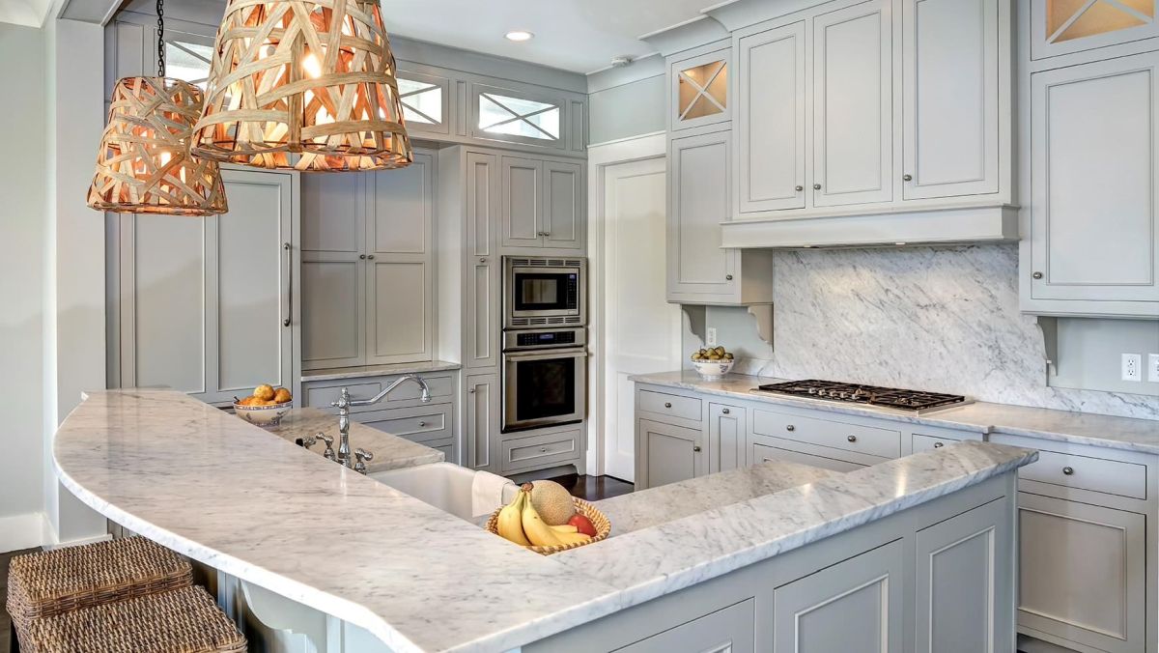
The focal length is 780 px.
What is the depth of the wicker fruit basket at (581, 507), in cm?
146.0
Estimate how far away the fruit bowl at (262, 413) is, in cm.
292.8
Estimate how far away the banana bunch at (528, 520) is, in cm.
134.3
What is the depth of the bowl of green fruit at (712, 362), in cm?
428.1
